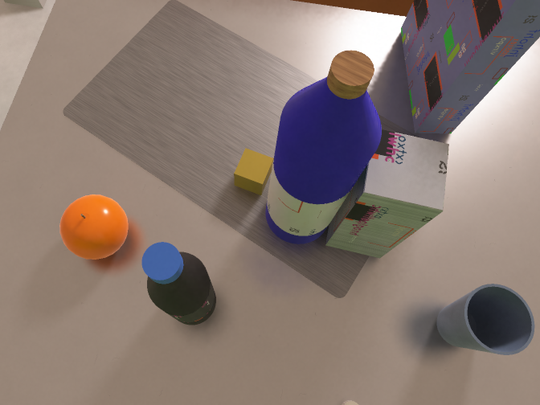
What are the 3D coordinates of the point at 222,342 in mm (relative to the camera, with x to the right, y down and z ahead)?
(-58, 173, 529)

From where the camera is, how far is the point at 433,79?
0.589 metres

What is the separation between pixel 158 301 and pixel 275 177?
0.168 meters

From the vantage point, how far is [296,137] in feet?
1.166

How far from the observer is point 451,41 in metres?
0.542

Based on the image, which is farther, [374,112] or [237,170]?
[237,170]

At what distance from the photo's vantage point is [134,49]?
67.2 centimetres

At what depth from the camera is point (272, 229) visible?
1.896 feet

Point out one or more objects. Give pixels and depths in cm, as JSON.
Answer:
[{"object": "box", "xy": [392, 195], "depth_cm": 40.2}, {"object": "cup", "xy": [488, 321], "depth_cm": 53.3}, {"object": "cube", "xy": [253, 171], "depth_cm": 56.7}, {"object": "bottle", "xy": [322, 149], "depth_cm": 34.7}]

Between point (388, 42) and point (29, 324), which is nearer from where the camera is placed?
point (29, 324)

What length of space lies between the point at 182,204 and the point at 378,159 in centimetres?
28.5

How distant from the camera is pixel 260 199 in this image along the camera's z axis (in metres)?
0.597

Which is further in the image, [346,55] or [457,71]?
[457,71]

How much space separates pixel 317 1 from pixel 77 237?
0.799 metres

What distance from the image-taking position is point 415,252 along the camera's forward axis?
0.586 meters

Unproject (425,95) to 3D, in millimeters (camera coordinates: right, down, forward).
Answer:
(216, -149, 614)

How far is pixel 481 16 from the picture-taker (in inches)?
18.66

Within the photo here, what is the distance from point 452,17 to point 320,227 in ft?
0.997
